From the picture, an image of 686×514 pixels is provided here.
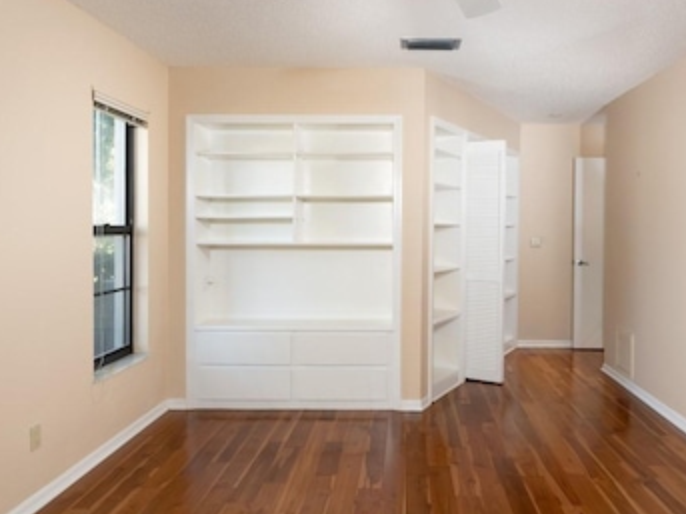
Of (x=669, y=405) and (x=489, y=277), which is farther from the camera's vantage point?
(x=489, y=277)

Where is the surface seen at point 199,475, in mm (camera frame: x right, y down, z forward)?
(-770, 1193, 3332)

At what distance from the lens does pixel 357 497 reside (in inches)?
117

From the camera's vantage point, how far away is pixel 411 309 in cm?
427

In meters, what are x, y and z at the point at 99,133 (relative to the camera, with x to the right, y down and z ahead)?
(-1.49, -0.78, 3.71)

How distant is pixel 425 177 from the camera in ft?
14.0

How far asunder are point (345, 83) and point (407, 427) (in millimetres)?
2523

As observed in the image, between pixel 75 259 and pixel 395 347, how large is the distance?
86.6 inches

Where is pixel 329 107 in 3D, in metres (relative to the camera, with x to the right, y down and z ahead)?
(-0.09, -1.13, 4.27)

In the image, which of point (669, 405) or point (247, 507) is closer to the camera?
point (247, 507)

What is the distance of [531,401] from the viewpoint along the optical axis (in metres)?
4.50

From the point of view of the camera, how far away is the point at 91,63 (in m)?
3.39

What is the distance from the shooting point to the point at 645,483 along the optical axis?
3.01 meters

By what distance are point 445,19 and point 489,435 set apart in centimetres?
264

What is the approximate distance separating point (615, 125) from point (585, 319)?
229cm

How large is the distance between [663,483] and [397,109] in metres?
2.94

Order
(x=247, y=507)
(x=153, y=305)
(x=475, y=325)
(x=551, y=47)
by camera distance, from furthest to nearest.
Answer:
(x=475, y=325)
(x=153, y=305)
(x=551, y=47)
(x=247, y=507)

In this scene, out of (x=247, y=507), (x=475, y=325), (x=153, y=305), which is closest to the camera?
(x=247, y=507)

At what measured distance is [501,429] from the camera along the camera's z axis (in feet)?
12.8

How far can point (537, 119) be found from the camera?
5.95m

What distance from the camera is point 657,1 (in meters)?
2.75

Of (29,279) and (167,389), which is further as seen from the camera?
(167,389)

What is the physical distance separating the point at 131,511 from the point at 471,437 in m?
2.03
